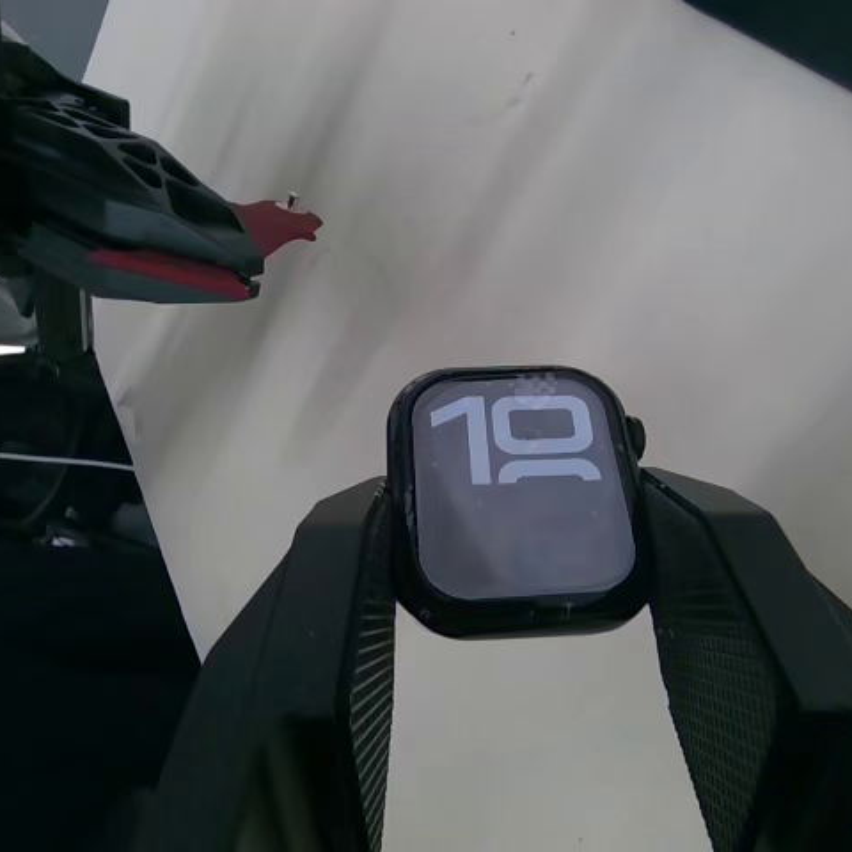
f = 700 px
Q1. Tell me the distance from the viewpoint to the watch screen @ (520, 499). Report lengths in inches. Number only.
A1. 3.6

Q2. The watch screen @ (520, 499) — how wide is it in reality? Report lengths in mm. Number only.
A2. 28

